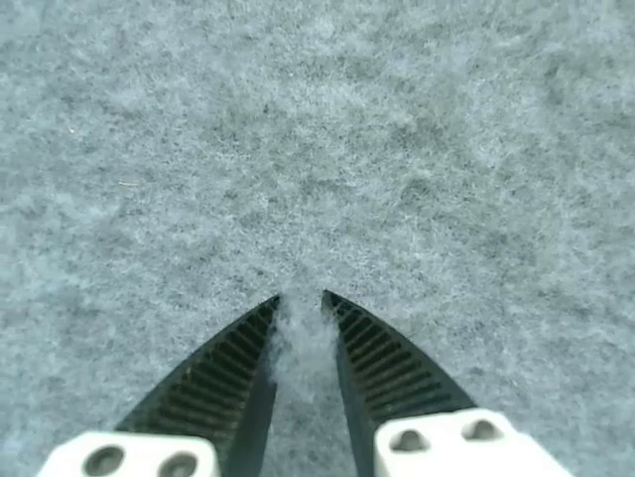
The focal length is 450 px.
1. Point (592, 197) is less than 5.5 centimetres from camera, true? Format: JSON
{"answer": false}
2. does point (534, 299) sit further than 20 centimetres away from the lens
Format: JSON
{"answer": false}
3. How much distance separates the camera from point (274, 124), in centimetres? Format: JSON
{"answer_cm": 13.9}
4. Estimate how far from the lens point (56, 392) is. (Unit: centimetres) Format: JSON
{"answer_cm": 13.6}
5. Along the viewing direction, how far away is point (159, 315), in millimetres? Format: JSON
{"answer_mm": 137}
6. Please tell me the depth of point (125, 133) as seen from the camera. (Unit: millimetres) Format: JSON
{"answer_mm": 140}
